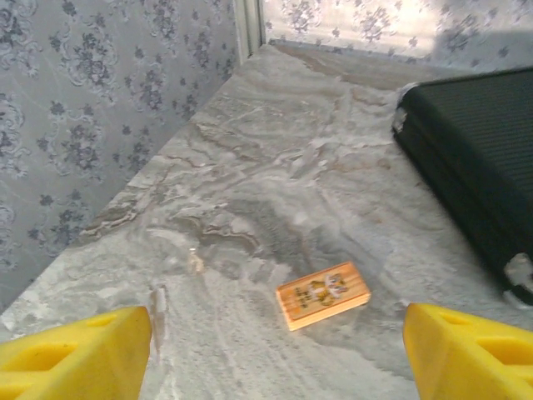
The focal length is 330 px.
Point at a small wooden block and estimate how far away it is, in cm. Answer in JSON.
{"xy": [323, 295], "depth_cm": 22.5}
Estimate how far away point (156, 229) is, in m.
0.29
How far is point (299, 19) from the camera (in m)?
0.52
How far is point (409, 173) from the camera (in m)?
0.32
